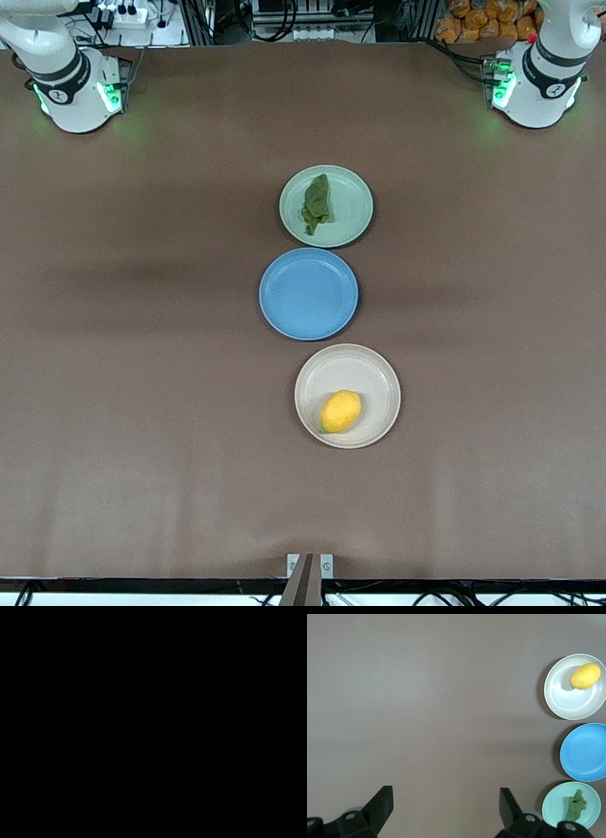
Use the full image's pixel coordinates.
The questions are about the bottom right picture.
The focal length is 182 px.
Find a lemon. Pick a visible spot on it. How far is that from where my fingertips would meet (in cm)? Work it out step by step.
Where the fingertips would meet: pixel (446, 796), depth: about 16.4 cm
Lemon: pixel (585, 675), depth: about 50.3 cm
Forward = object depth - fingertip depth = 50.3 - 16.4 = 33.9 cm
Right of the fingertips: about 36.8 cm
Down from the fingertips: about -20.9 cm
Straight-line distance = sqrt(forward^2 + right^2 + down^2) = sqrt(33.9^2 + 36.8^2 + (-20.9)^2) = 54.2 cm
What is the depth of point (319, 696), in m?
0.585
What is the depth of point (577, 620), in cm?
54.0
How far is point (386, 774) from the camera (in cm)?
62.6
